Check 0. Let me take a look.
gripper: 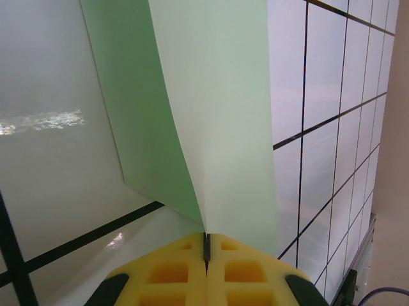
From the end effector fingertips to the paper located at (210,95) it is 2.6 inches.
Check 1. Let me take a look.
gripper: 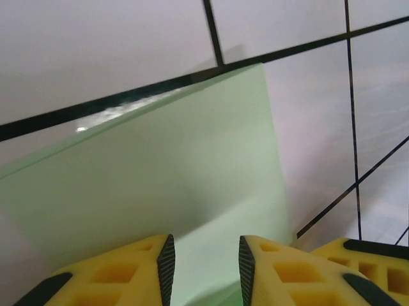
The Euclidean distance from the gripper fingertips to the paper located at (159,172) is 1.3 inches.
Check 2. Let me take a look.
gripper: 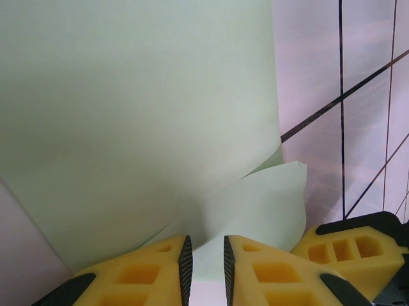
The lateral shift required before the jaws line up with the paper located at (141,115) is 0.8 inches left.
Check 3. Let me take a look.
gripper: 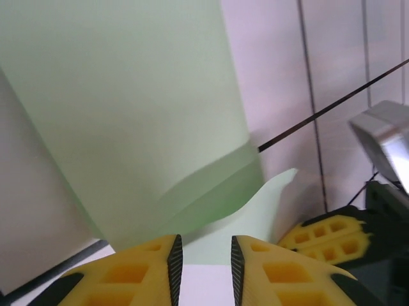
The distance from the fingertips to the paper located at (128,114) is 2.4 inches.
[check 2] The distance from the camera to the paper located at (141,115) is 2.9 inches.
